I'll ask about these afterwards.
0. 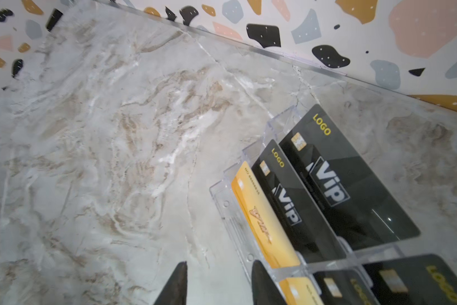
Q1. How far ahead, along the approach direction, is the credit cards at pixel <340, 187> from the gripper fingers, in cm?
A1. ~4.3 cm.

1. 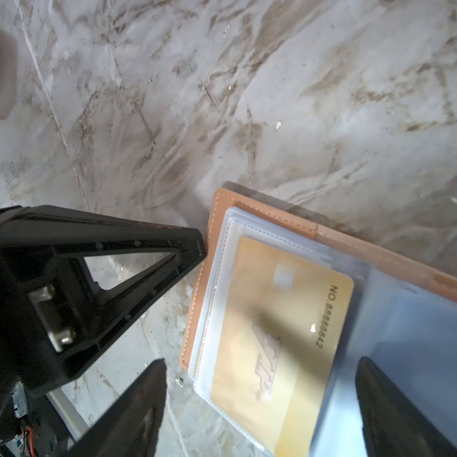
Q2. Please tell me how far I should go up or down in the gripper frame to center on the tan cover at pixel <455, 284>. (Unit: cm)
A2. 3.2 cm up.

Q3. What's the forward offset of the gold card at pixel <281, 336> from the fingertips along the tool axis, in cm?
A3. ~1.7 cm.

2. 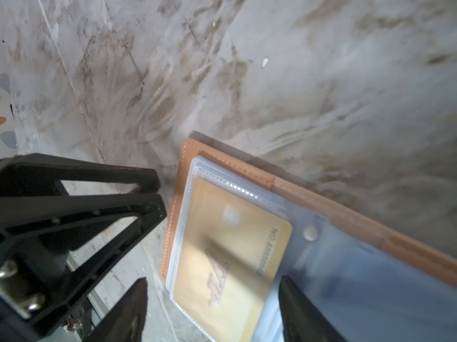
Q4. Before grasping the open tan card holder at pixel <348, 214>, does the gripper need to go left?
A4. No.

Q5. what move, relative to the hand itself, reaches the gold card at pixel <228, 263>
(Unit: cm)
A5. 0.9 cm right, 0.3 cm up, 1.1 cm forward.

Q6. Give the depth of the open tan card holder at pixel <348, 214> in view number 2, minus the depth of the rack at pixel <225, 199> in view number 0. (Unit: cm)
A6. -15.4 cm.

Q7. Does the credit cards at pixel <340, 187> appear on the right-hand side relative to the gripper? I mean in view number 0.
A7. Yes.

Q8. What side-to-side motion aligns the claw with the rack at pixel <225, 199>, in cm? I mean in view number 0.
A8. 0.8 cm right.

